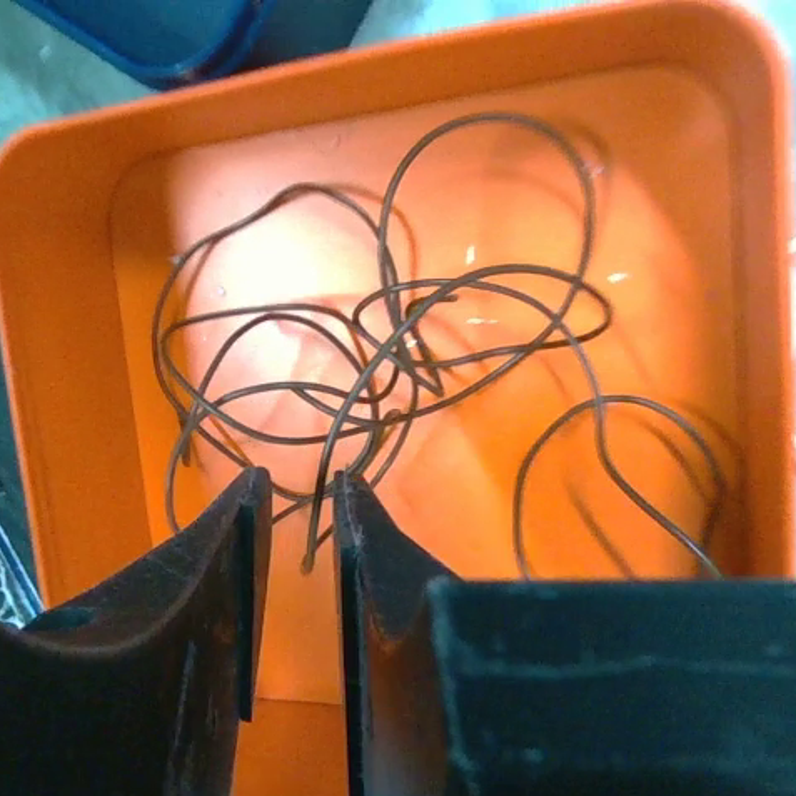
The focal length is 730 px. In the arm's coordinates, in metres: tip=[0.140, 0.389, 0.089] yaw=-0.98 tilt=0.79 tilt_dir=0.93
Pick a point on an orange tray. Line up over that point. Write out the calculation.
Orange tray: at (653, 75)
Where the gripper would land: (390, 428)
Offset right in the picture: about 0.068 m
Offset up in the picture: about 0.094 m
Picture right, in the arm's axes = (cos(yaw), sin(yaw)) = (cos(-0.98), sin(-0.98)) = (0.557, -0.830)
Picture up, in the arm's axes = (-sin(yaw), cos(yaw)) = (0.830, 0.557)
Move = offset right * picture right + offset up * picture up = 0.068 * (0.557, -0.830) + 0.094 * (0.830, 0.557) = (0.116, -0.004) m
New position = tip + move = (0.140, 0.389) + (0.116, -0.004) = (0.256, 0.385) m
Length of the move = sqrt(0.116^2 + (-0.004)^2) = 0.116 m
Already lined up (within 0.02 m)? 0.116 >= 0.02, so no
